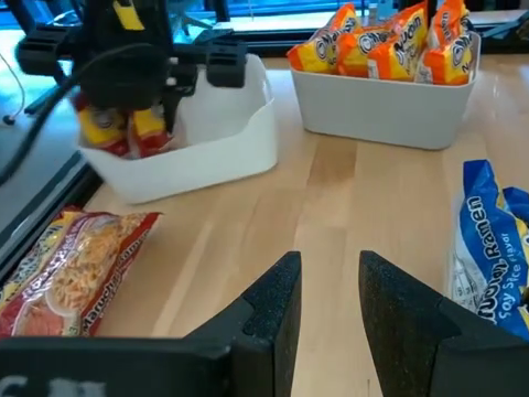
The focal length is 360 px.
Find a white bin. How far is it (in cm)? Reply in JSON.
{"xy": [381, 110], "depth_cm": 37.7}
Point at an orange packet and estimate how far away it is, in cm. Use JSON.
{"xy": [312, 54], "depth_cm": 38.3}
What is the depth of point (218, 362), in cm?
3.5
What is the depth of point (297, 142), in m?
0.429
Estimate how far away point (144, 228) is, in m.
0.312
